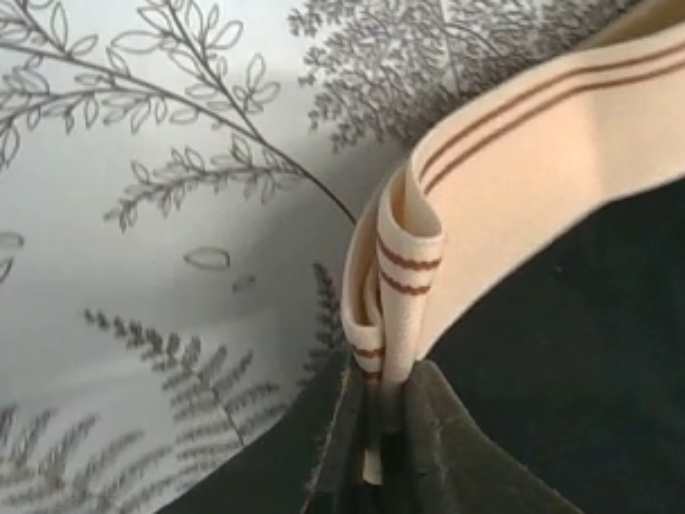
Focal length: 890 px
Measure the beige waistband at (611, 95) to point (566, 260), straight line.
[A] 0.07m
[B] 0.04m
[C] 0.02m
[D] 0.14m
B
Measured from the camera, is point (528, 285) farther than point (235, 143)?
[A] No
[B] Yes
B
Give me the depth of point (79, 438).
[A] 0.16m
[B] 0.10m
A
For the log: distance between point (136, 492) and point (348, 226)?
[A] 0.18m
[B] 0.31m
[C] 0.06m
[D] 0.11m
C
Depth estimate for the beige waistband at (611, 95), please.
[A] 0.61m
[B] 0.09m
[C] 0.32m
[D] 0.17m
D
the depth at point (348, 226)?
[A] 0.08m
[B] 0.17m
B
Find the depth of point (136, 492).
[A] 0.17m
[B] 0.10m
A
